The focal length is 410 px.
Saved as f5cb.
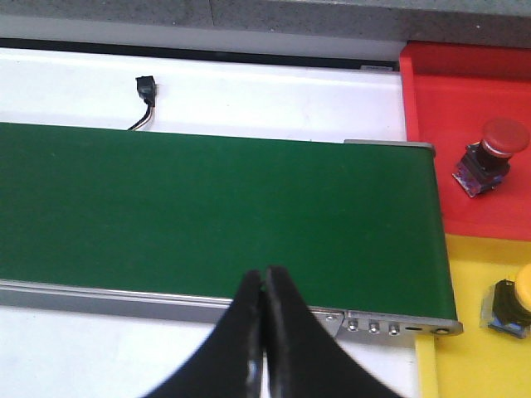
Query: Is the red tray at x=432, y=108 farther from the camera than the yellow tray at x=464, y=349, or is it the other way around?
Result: the red tray
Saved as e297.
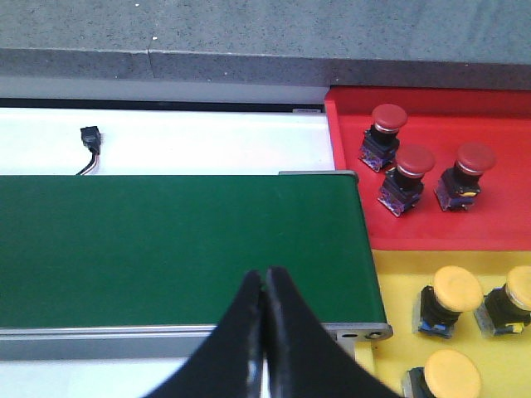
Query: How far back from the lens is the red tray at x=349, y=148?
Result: about 0.517 m
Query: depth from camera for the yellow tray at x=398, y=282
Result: about 0.402 m
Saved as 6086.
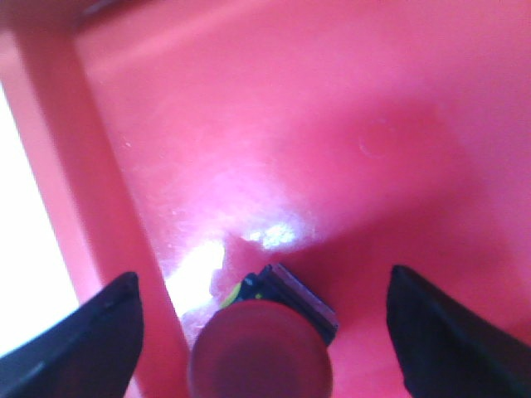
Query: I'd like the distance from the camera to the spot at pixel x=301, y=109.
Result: about 0.181 m
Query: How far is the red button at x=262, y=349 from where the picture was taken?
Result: about 0.100 m
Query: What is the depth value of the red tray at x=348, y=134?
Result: about 0.177 m
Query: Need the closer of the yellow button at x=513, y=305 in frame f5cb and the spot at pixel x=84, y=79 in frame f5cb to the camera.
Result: the yellow button at x=513, y=305 in frame f5cb
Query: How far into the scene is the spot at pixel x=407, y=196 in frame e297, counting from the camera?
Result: about 0.426 m
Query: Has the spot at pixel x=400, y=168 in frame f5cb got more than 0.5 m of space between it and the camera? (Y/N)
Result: N
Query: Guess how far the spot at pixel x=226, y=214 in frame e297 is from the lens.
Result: about 0.368 m
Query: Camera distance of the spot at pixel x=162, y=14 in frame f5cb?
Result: about 0.465 m
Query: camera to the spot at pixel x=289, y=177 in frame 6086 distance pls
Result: about 0.180 m
